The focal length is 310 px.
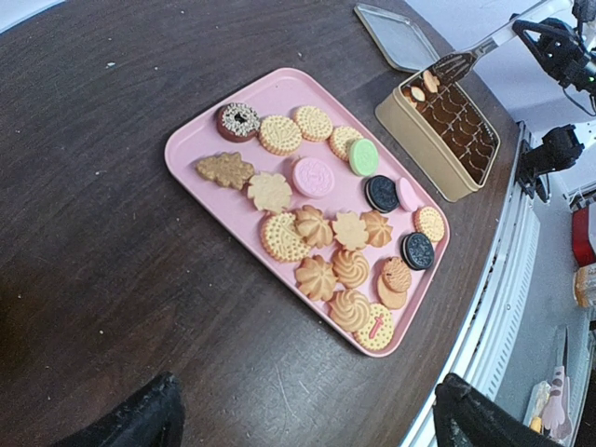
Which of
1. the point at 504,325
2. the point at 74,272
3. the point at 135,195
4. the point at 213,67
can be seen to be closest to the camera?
the point at 74,272

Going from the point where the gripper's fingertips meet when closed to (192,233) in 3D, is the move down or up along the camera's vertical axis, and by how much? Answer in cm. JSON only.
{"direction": "up", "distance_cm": 5.3}

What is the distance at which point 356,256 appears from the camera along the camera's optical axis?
30.9 centimetres

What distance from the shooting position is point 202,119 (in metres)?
0.290

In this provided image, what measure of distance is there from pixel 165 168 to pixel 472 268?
0.413 m

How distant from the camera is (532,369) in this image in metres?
0.413

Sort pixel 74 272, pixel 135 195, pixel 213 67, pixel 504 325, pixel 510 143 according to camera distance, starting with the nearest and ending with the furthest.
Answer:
1. pixel 74 272
2. pixel 135 195
3. pixel 213 67
4. pixel 504 325
5. pixel 510 143

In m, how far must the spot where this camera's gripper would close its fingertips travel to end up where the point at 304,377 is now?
0.189

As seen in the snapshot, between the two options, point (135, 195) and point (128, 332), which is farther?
point (135, 195)

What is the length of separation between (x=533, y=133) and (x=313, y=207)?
818 millimetres

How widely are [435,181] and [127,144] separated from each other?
38.6 cm

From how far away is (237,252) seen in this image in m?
0.277

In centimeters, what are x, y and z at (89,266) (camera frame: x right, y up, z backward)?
(-17.9, -2.8, -21.6)

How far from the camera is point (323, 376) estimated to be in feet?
0.894

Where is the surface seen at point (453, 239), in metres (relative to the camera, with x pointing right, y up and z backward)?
(0.205, -0.009, -0.406)

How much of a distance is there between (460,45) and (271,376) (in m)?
0.867

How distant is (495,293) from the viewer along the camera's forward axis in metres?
0.418

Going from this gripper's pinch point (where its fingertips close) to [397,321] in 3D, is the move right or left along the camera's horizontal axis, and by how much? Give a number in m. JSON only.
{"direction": "right", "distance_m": 0.097}

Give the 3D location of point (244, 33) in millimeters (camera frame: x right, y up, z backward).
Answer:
(-84, 272, -365)

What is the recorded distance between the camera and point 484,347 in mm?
373

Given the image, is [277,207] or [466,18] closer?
[277,207]

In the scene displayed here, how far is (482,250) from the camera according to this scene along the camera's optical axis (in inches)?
17.07

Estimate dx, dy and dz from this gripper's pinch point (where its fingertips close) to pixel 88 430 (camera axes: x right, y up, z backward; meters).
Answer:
(-0.054, 0.005, 0.040)

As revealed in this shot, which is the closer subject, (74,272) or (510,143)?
(74,272)

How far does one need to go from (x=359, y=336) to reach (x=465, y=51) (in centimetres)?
41.0

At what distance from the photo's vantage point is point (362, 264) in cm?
31.0

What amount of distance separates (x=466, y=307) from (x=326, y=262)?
0.725 feet
